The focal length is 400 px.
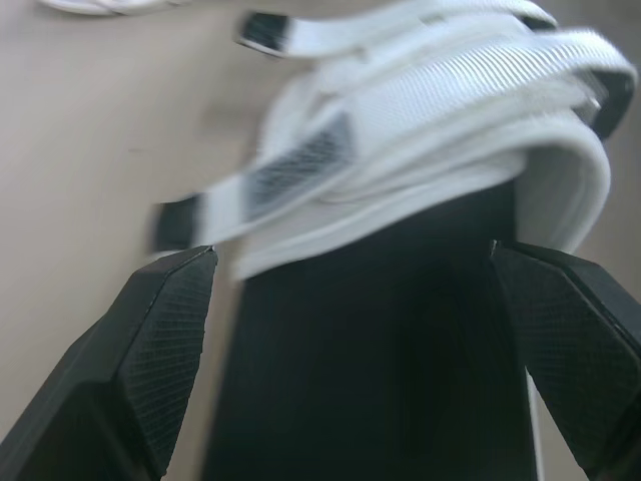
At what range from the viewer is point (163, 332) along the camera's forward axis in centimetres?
6.8

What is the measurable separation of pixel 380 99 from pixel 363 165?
0.018m

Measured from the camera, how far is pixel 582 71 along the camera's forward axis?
86 millimetres

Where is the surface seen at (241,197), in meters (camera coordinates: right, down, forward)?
(-0.025, -0.012, 0.120)

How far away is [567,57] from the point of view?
0.284 feet

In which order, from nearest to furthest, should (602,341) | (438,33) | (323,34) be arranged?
(602,341), (438,33), (323,34)

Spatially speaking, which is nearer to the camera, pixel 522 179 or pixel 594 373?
pixel 594 373

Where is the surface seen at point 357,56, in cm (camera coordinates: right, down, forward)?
(1.1, -6.1, 13.1)

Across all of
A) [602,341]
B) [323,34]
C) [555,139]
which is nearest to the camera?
[602,341]

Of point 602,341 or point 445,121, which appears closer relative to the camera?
point 602,341

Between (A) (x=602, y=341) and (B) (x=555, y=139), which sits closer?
(A) (x=602, y=341)

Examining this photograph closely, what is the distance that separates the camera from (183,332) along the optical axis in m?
0.077

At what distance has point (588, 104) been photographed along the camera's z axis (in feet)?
0.306

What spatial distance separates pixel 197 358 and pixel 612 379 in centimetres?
7.7

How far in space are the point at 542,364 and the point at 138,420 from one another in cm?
7.4

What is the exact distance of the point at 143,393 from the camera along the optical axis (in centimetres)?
6.1

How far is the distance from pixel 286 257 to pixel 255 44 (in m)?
0.092

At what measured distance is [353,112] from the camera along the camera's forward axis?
0.358 feet

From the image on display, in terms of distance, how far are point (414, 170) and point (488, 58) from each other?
0.103 ft

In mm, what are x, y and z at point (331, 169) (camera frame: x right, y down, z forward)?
(2, -18, 105)

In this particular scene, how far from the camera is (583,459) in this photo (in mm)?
67

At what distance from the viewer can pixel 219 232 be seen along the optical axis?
12.1 cm

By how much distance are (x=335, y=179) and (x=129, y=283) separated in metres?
0.056
